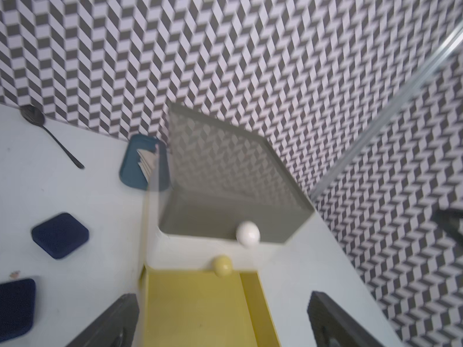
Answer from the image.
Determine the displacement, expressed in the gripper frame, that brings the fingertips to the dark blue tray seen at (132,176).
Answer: Shift 190 mm to the left, 98 mm down and 355 mm forward.
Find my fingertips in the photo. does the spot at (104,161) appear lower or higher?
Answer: In the photo, the spot at (104,161) appears higher than the fingertips.
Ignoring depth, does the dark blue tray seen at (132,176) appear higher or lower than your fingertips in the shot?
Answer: In the shot, the dark blue tray seen at (132,176) appears higher than the fingertips.
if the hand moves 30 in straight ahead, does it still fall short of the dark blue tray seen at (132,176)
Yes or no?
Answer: No
